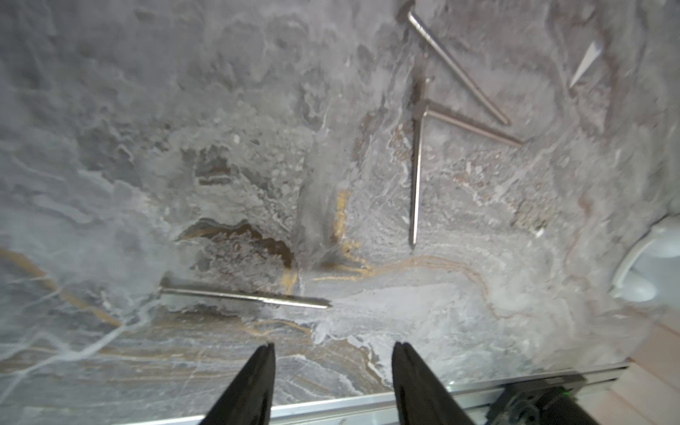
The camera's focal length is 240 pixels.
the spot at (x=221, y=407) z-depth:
6.4 centimeters
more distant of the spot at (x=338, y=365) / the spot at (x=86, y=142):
the spot at (x=338, y=365)
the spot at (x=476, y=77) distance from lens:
9.7 centimeters
